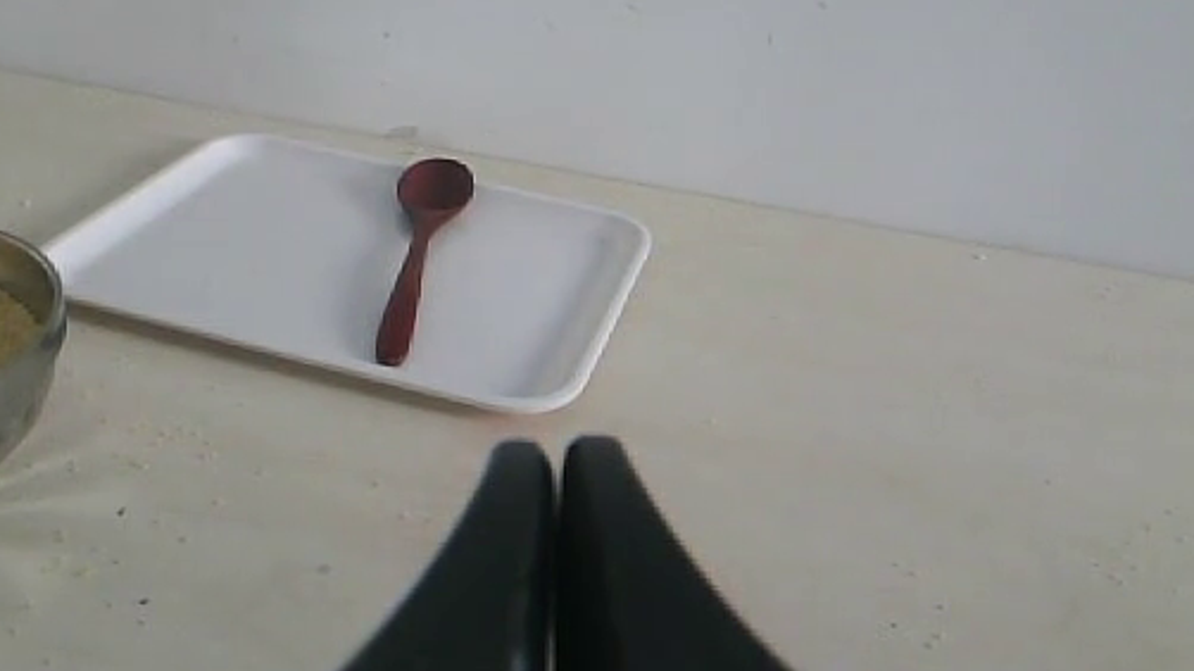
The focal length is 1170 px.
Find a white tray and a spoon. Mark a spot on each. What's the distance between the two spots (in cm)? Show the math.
White tray: pixel (267, 241), depth: about 59.7 cm
Spoon: pixel (436, 189), depth: about 64.6 cm
Offset in the image plane: about 8.5 cm
Depth offset = 64.6 - 59.7 = 4.9 cm
Total distance = sqrt(offset in the image plane^2 + depth offset^2) = sqrt(8.5^2 + 4.9^2) = 9.8 cm
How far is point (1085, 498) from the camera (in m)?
0.481
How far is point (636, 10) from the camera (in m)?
0.663
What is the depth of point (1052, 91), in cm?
63.3
